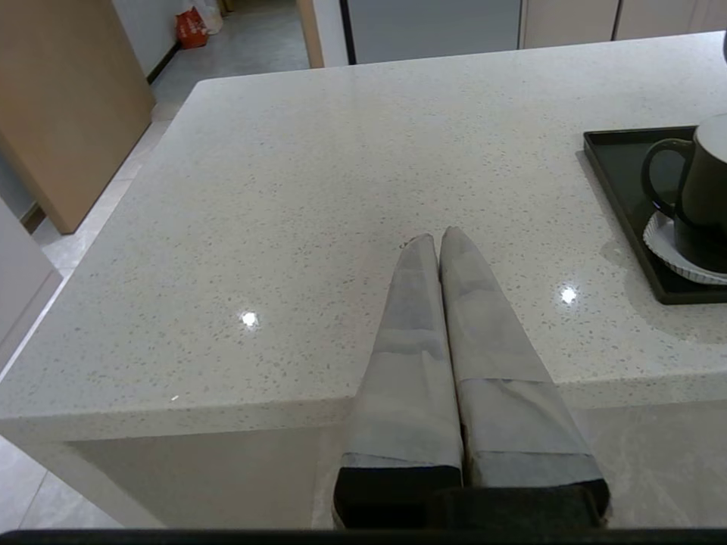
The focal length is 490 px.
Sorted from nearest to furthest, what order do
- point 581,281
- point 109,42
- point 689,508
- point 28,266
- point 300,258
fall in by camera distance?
point 581,281, point 300,258, point 689,508, point 28,266, point 109,42

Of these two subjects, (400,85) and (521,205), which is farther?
(400,85)

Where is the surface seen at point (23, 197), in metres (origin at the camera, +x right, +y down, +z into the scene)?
(-1.402, -0.308, 2.097)

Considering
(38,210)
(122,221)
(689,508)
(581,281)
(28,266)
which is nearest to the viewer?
(581,281)

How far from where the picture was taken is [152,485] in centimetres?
46.2

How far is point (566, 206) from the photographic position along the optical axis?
1.542 ft

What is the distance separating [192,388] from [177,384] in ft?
0.04

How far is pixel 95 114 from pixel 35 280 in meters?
0.98

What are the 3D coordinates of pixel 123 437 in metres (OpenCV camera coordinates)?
(-0.183, 0.127, 0.383)

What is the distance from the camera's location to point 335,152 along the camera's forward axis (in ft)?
1.97

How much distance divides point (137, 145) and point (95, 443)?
2760mm

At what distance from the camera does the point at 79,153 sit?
230.2cm

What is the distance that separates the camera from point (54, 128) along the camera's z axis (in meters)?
2.15

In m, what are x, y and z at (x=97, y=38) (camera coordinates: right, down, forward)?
(-1.320, -1.163, 2.516)

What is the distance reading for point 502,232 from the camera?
45.4cm

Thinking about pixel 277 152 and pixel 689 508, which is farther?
pixel 689 508

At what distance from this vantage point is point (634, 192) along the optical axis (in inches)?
18.09

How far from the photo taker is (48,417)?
373 mm

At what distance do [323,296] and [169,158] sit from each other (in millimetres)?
340

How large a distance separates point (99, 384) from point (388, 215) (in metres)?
0.29

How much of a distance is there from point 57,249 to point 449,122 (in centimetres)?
209.9

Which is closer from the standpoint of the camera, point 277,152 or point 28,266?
point 277,152

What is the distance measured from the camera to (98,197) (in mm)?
2420
